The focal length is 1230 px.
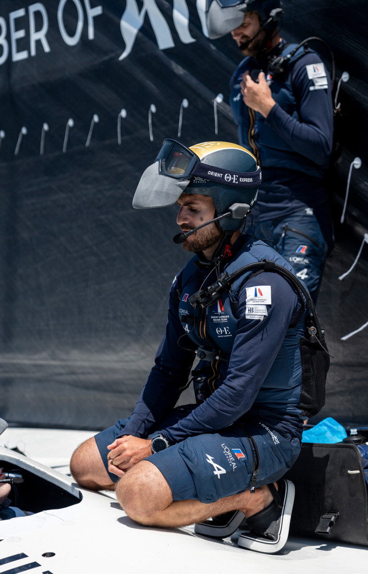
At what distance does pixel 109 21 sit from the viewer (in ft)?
25.4

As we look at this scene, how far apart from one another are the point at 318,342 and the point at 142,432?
0.81 meters

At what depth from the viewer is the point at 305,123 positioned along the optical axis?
5.51m

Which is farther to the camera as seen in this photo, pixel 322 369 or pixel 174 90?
pixel 174 90

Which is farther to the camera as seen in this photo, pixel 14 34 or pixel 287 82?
pixel 14 34

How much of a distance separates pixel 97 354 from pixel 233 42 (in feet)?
7.98

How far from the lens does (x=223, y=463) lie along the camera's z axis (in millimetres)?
3705

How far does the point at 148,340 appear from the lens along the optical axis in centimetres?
766

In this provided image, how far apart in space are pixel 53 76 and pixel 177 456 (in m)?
5.18

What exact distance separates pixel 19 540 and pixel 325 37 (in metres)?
3.62

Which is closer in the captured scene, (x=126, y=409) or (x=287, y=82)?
(x=287, y=82)

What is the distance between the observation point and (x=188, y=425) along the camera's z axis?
3949 mm

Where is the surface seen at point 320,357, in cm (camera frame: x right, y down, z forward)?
(46, 24, 413)

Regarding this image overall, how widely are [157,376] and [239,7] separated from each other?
1855 mm

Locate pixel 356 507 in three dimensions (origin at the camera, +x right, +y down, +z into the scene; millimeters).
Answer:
(578, 737, 4105)

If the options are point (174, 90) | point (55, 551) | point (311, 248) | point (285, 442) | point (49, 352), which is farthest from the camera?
point (49, 352)

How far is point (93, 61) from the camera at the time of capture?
26.3 ft

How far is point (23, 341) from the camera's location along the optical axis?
29.2ft

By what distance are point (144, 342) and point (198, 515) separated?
152 inches

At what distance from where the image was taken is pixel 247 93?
5578 millimetres

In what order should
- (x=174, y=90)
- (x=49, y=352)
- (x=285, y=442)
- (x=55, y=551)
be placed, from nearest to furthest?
1. (x=55, y=551)
2. (x=285, y=442)
3. (x=174, y=90)
4. (x=49, y=352)

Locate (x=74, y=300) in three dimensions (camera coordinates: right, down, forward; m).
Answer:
(-0.75, 0.09, 8.37)

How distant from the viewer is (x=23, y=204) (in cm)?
888
